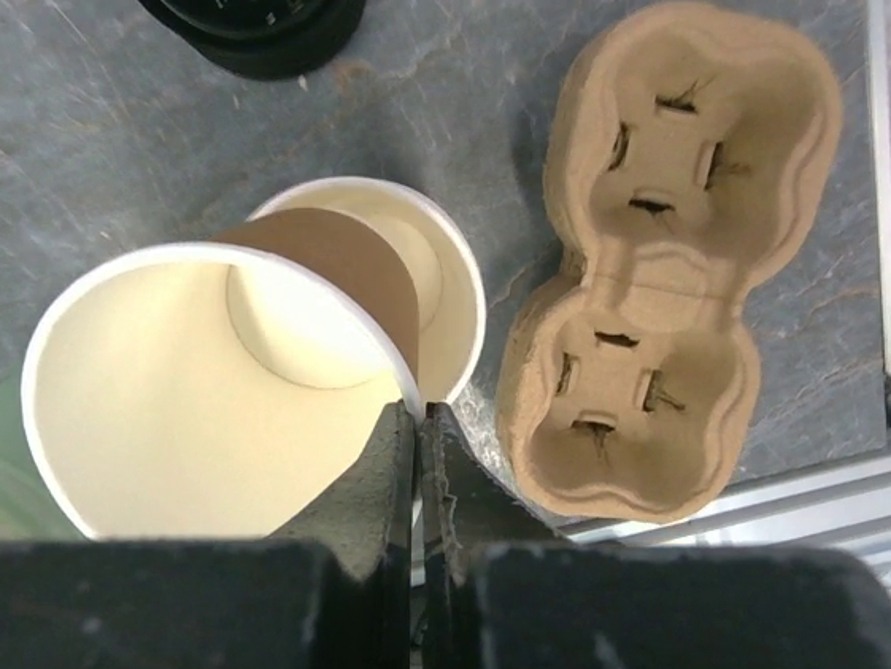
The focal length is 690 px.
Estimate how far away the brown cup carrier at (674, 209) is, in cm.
27.9
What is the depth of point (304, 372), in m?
0.215
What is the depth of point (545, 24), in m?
0.330
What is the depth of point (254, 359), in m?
0.214
